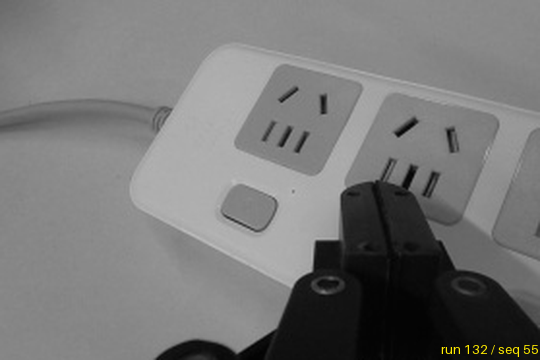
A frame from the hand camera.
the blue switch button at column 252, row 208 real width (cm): 1.2
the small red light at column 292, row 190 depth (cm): 12.5
